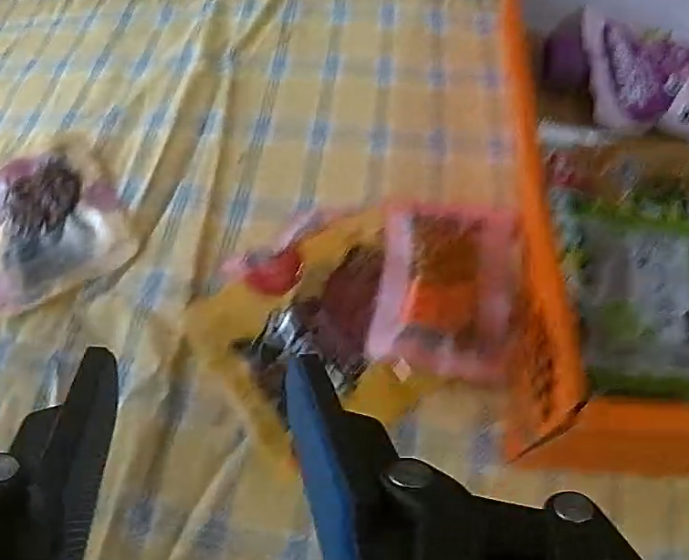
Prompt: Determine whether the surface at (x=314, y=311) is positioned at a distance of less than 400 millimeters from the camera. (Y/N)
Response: Y

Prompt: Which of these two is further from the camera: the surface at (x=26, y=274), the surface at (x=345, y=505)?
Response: surface at (x=26, y=274)

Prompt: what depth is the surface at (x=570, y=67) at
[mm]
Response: 260

